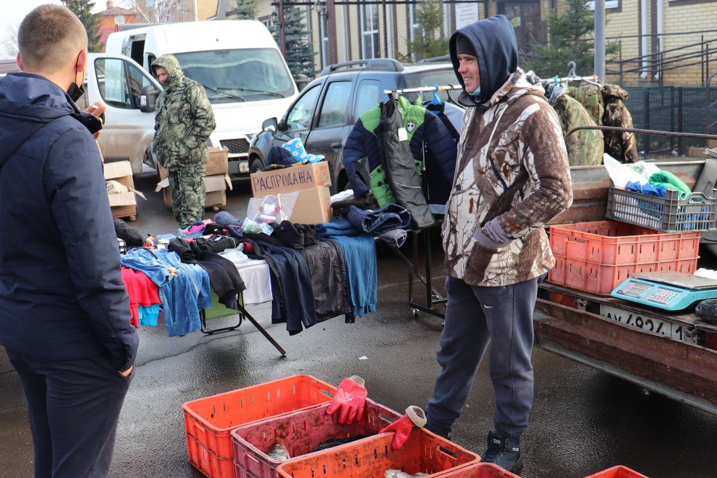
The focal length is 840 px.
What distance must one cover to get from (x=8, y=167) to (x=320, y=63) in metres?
30.1

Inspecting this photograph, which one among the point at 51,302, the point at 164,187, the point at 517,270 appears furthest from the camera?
the point at 164,187

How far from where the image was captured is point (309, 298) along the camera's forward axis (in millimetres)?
5851

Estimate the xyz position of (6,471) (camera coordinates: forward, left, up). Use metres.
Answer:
(4.57, 1.95, -1.29)

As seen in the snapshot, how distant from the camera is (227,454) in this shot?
419 cm

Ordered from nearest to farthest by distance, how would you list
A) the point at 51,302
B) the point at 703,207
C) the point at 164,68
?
the point at 51,302, the point at 703,207, the point at 164,68

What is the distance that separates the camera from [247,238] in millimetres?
6139

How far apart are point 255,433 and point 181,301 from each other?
1.48m

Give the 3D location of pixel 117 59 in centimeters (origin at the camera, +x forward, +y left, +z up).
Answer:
(1502, 432, 323)

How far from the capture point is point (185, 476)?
4.47 meters

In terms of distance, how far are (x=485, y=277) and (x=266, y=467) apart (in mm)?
1335

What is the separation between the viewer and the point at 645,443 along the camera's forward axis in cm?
468

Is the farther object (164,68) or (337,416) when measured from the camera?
(164,68)

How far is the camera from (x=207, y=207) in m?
13.2

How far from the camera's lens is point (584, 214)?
5583 millimetres

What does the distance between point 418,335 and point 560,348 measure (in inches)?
79.0

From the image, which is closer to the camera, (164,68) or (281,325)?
(281,325)

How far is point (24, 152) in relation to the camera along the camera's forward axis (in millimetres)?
2648

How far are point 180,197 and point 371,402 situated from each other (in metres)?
6.85

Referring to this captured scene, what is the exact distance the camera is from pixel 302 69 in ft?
90.9

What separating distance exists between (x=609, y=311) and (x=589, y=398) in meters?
0.92

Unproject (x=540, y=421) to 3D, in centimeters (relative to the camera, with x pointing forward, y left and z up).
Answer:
(503, -108, -108)

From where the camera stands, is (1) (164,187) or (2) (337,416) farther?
(1) (164,187)
